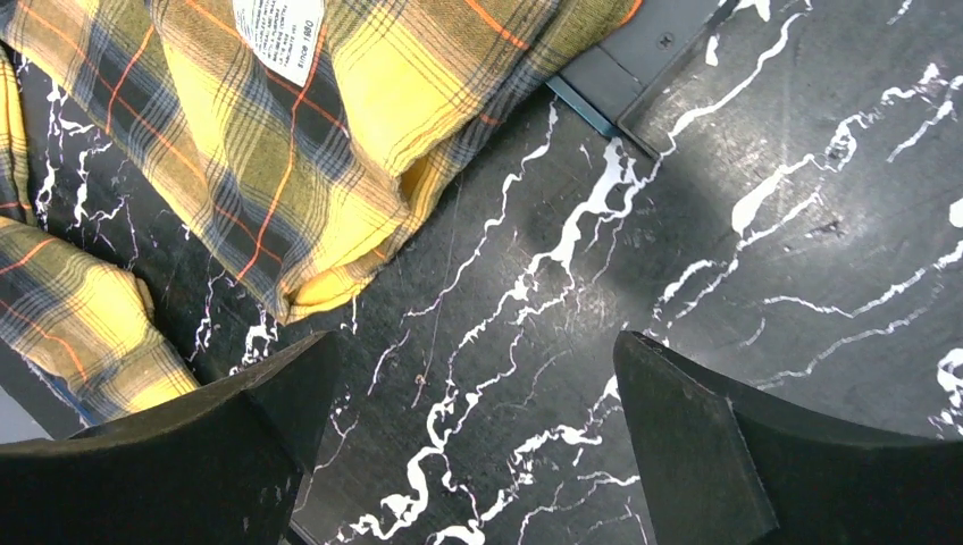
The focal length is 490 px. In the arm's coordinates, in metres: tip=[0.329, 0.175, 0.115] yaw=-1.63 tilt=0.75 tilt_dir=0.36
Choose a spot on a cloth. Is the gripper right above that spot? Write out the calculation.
Cloth: at (302, 173)
Where the gripper would land: (536, 274)
Offset right in the picture ~ -0.128 m
Offset up in the picture ~ 0.050 m
Picture right, in the arm's axes = (cos(yaw), sin(yaw)) = (cos(-1.63), sin(-1.63)) = (-0.059, -0.998)
Picture up, in the arm's axes = (-sin(yaw), cos(yaw)) = (0.998, -0.059)
Move = offset right * picture right + offset up * picture up = -0.128 * (-0.059, -0.998) + 0.050 * (0.998, -0.059) = (0.057, 0.125) m
New position = tip + move = (0.329, 0.175) + (0.057, 0.125) = (0.386, 0.300) m
Length of the move = sqrt(0.057**2 + 0.125**2) = 0.137 m
Lined up (within 0.02 m)? 0.137 >= 0.02, so no
